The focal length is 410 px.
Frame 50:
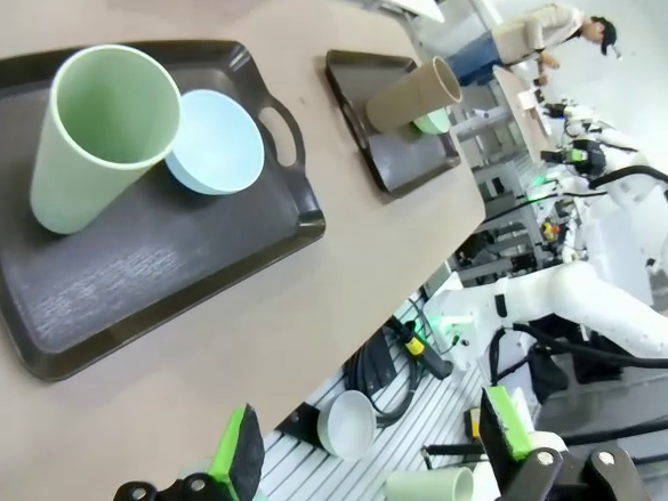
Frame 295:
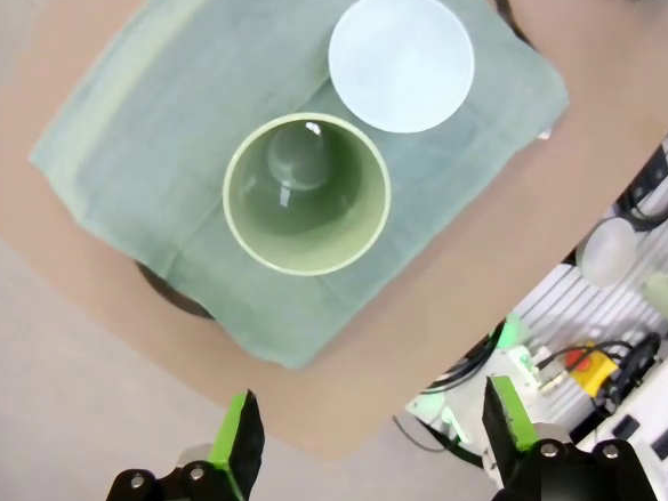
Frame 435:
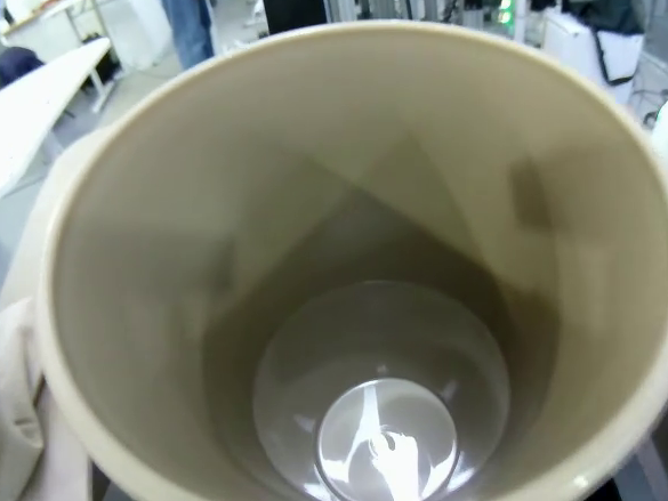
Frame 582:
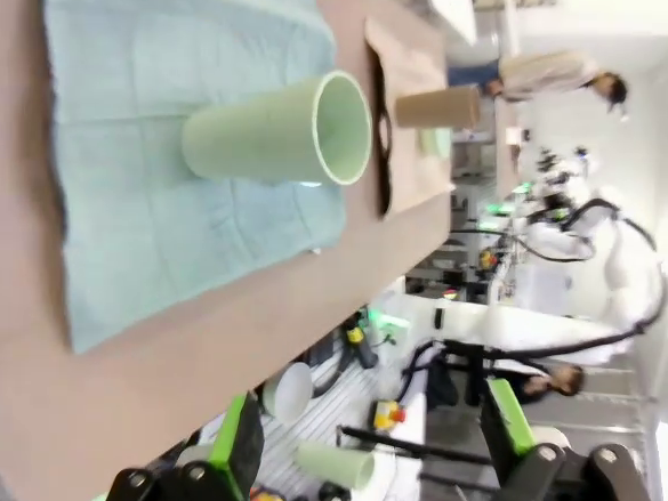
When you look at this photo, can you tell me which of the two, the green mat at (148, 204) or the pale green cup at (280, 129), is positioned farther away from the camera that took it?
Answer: The green mat.
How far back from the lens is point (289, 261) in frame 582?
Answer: 54 cm.
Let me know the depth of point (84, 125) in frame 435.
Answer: 248 cm.
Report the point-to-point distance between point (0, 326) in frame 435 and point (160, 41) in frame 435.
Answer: 347 cm.
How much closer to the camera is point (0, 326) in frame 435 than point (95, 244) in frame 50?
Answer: 8 cm.
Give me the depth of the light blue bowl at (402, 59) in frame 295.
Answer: 29 cm.
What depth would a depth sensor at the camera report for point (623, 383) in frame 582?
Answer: 379 cm.
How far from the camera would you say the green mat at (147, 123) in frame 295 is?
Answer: 33 cm.
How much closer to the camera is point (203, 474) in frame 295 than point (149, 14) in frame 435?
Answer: 263 cm.
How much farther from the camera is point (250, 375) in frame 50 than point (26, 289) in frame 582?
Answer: 17 cm.
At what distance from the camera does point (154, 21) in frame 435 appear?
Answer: 281 cm.
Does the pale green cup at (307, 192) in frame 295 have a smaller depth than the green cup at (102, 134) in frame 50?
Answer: Nope.
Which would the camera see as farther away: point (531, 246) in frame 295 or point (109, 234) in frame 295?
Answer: Point (531, 246) in frame 295.
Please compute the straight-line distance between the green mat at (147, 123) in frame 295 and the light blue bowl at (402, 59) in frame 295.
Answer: 22 cm.
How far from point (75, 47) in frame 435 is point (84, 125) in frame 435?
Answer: 101 cm.
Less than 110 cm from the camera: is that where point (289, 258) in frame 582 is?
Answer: Yep.
